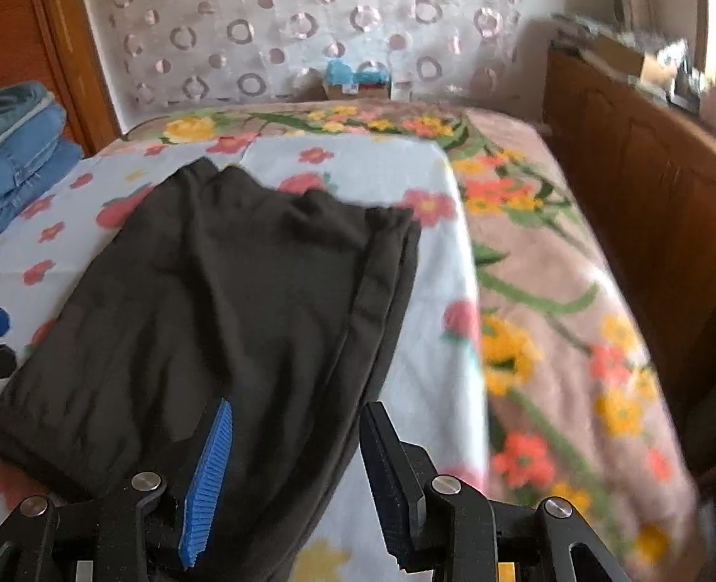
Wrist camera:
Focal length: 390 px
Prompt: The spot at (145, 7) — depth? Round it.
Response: 144 cm

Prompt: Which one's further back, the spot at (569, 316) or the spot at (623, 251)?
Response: the spot at (623, 251)

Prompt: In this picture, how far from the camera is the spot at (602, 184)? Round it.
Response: 132 cm

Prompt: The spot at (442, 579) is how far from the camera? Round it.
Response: 5 cm

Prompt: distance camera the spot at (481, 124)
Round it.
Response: 117 cm

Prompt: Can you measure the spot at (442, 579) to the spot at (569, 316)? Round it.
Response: 61 cm

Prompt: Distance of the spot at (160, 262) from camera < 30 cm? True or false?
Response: true

